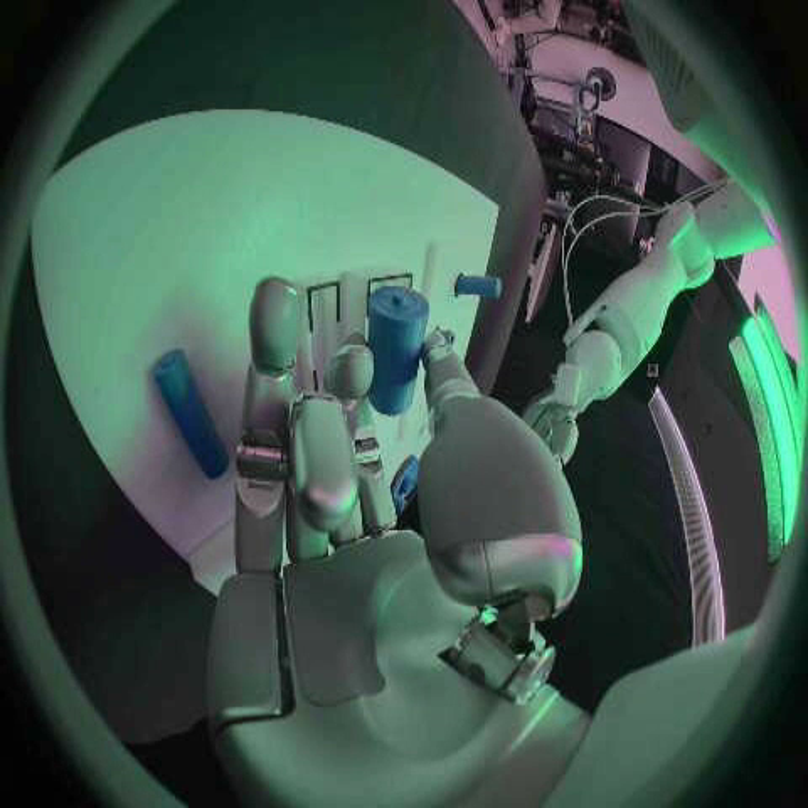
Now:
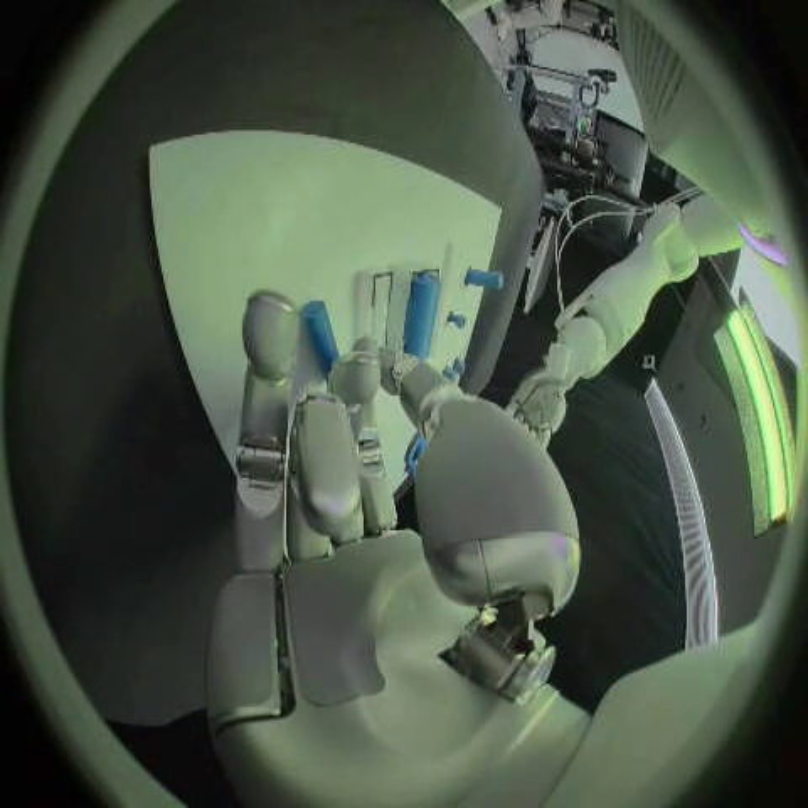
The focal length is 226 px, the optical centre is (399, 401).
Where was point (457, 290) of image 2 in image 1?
[445, 302]
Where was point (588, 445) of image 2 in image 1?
[592, 459]
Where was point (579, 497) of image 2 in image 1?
[583, 514]
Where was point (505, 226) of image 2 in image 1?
[504, 226]
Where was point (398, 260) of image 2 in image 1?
[356, 264]
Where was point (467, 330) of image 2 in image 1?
[461, 347]
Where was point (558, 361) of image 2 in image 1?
[568, 383]
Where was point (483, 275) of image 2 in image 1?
[480, 281]
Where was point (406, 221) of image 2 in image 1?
[366, 212]
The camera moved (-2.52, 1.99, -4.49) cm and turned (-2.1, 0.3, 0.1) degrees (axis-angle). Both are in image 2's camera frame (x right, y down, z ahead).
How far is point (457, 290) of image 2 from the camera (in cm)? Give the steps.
In image 1: (445, 302)
Lens distortion: too large to triangulate
Estimated depth ≈ 26.1 cm
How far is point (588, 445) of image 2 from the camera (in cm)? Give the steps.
In image 1: (592, 459)
Lens distortion: too large to triangulate
Estimated depth ≈ 121.1 cm
